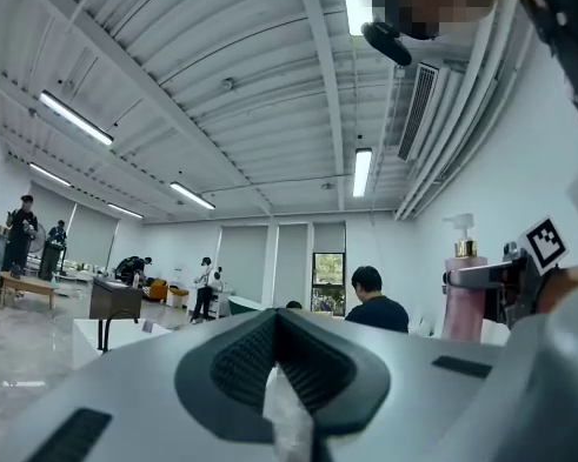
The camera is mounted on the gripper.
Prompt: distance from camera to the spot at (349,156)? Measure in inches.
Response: 94.9 inches.

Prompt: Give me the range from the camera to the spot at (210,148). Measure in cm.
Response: 213.3 centimeters.

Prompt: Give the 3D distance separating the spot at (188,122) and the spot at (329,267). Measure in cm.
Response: 380.5 centimeters.

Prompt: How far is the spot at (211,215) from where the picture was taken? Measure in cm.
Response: 450.3 centimeters.

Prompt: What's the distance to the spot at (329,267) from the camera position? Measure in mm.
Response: 4044 millimeters.

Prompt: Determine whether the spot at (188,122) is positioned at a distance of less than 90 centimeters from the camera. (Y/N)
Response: N.

